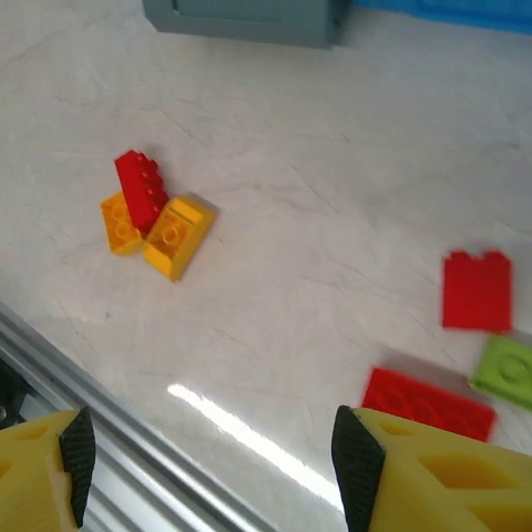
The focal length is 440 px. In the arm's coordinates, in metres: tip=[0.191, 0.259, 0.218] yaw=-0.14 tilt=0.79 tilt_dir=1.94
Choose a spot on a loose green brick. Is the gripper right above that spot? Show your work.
Loose green brick: pixel (524, 377)
Spot straight below the gripper: (355, 382)
Error right in the image ≈ 0.087 m
Error up in the image ≈ 0.004 m
Image right, in the arm's axes = (cos(yaw), sin(yaw)) = (cos(-0.14), sin(-0.14)) = (0.990, -0.140)
Image up, in the arm's axes = (-sin(yaw), cos(yaw)) = (0.140, 0.990)
Move = error right · image right + error up · image up = 0.087 · (0.990, -0.140) + 0.004 · (0.140, 0.990) = (0.087, -0.008) m
Goal = tip + move = (0.191, 0.259) + (0.087, -0.008) = (0.278, 0.251) m
Length of the move = √(0.087² + (-0.008)²) = 0.087 m
Lined up (within 0.02 m)? 0.087 ≥ 0.02, so no
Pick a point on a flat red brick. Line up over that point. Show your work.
Flat red brick: pixel (427, 405)
Spot straight below the gripper: (355, 382)
Error right in the image ≈ 0.040 m
Error up in the image ≈ -0.011 m
Image right, in the arm's axes = (cos(yaw), sin(yaw)) = (cos(-0.14), sin(-0.14)) = (0.990, -0.140)
Image up, in the arm's axes = (-sin(yaw), cos(yaw)) = (0.140, 0.990)
Move = error right · image right + error up · image up = 0.040 · (0.990, -0.140) + (-0.011) · (0.140, 0.990) = (0.038, -0.016) m
Goal = tip + move = (0.191, 0.259) + (0.038, -0.016) = (0.229, 0.243) m
Length of the move = √(0.038² + (-0.016)²) = 0.041 m
Already lined up (within 0.02 m)? 0.041 ≥ 0.02, so no
